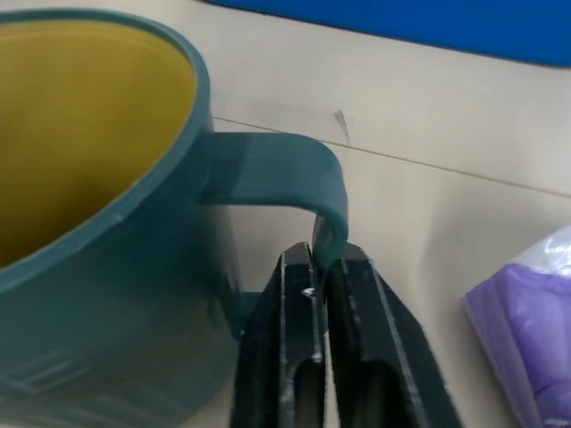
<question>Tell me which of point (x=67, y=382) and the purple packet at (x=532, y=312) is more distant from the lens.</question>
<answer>I think the purple packet at (x=532, y=312).</answer>
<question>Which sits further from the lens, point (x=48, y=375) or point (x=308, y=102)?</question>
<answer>Point (x=308, y=102) is more distant.</answer>
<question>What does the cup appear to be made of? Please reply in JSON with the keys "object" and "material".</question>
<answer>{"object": "cup", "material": "plastic"}</answer>
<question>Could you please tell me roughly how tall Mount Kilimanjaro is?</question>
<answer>About 5,895 metres above sea level.</answer>
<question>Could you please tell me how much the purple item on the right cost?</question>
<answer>I'm sorry, but the photo doesn't show what it cost.</answer>
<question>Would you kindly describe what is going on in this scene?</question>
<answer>The dark jaws of a gripper are at the handle of a teal cup with a yellow inside, over a pale surface. A purple packet lies on the right, and part of something flat and blue shows at the top.</answer>
